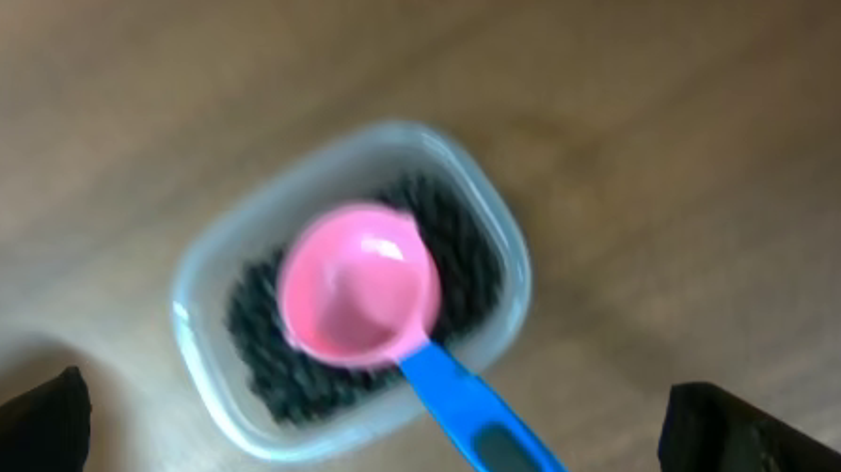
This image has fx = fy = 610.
Which side of the fingers is the container at (394, 149) on, and how far over (inches)?
With respect to the gripper tips, the lateral displacement of the container at (394, 149) is 0.1 inches to the right.

Give the distance from the end effector fingertips to the pink scoop at (360, 290). (in inches)
Distance from the claw tips to the pink scoop at (360, 290) is estimated at 7.8 inches.

Quick one: depth of the container at (394, 149) (inches)?
The distance from the camera to the container at (394, 149) is 11.3 inches.

